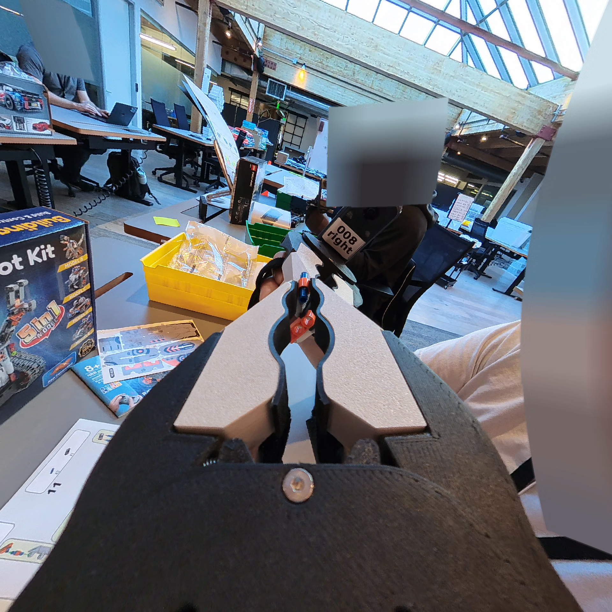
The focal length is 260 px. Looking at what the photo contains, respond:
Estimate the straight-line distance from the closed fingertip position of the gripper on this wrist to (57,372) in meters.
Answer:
0.431

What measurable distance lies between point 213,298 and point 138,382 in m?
0.225

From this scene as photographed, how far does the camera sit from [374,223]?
25.5 centimetres

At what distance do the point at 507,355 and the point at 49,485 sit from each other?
565 mm

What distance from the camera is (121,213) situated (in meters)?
2.645

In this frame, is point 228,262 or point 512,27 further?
point 512,27

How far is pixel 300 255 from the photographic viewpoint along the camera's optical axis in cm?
19.3

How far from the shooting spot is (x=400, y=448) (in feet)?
0.196

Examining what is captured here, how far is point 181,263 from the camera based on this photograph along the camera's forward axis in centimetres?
59.6

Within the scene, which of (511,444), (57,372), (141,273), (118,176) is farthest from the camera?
(118,176)

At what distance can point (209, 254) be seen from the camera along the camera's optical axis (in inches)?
25.29

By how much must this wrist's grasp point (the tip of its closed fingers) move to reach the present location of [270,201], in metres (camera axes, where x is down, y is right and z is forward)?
(-0.689, -0.238, 1.573)

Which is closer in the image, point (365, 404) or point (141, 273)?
point (365, 404)

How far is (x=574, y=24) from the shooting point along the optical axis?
4.363 metres

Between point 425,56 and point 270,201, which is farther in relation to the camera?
point 425,56

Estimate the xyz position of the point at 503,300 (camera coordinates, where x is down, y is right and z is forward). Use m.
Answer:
(-0.088, 3.310, 4.311)

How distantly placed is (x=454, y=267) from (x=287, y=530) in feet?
16.964

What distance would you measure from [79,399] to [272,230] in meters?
0.735

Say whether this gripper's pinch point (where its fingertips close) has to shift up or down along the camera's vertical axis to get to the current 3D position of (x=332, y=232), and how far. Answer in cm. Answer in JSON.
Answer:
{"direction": "up", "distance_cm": 6.5}

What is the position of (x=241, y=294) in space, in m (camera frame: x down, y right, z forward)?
(-0.026, -0.142, 0.564)

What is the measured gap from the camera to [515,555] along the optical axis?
0.145 ft

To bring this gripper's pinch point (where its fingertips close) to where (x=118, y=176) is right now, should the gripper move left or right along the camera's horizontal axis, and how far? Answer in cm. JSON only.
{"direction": "left", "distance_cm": 206.1}

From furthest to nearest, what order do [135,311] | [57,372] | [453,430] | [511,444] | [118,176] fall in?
[118,176], [135,311], [57,372], [511,444], [453,430]

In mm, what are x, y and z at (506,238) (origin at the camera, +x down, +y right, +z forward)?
(-1276, 3774, 4837)

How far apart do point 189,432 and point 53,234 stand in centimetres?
36.2

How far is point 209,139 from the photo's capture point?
14.282 ft

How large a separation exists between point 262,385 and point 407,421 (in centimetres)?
4.0
